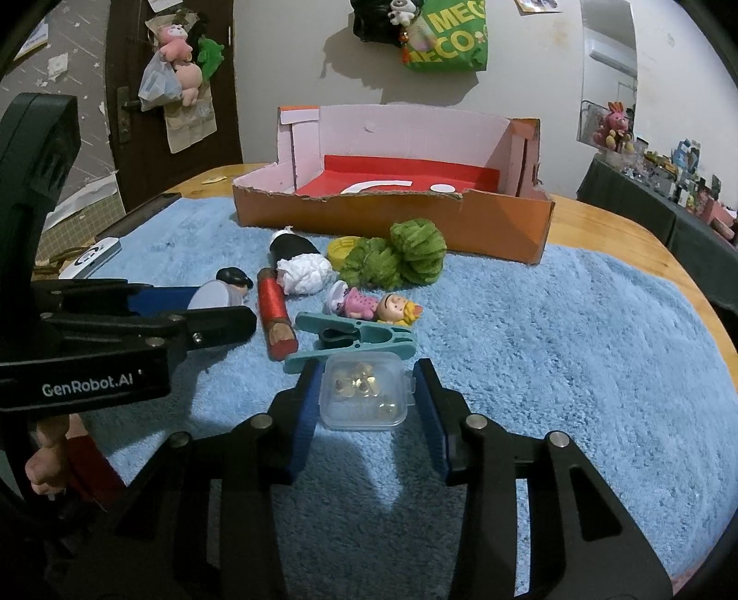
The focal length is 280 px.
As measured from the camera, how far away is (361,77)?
3.310 feet

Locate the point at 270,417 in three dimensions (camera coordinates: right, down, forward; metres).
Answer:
(-0.028, 0.036, 0.076)

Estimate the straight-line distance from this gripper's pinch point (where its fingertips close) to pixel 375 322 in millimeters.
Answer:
25

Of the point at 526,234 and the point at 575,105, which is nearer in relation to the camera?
the point at 526,234

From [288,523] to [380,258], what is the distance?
141 millimetres

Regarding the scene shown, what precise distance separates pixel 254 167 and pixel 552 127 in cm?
115.2

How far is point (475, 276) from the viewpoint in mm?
186

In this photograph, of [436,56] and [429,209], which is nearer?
[429,209]

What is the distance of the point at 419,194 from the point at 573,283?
0.140m

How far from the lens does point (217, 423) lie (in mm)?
104

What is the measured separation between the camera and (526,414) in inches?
4.09

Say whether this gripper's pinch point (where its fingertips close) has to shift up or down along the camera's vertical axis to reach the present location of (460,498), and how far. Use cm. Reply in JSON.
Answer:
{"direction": "down", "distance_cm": 3.7}

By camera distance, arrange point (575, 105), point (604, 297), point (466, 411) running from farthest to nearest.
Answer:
point (575, 105) > point (604, 297) > point (466, 411)

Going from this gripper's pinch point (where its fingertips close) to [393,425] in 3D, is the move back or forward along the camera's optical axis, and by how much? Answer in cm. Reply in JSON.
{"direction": "back", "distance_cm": 2.8}

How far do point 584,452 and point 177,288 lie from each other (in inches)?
8.97

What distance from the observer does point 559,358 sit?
0.413ft

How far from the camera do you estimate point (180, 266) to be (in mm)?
206

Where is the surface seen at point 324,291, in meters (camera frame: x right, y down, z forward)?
(-0.026, -0.002, 0.177)

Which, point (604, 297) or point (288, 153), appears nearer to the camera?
point (604, 297)

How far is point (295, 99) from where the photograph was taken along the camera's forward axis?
1.157m

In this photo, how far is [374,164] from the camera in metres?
0.375

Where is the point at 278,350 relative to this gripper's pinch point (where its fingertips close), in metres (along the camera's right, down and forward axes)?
(-0.043, -0.010, 0.001)

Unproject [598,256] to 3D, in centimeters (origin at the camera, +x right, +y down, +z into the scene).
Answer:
(22.6, -3.6, 20.9)

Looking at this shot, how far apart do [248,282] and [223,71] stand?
1618 mm

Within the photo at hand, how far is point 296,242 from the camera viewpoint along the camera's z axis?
189mm

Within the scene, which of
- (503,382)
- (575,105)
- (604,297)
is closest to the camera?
(503,382)
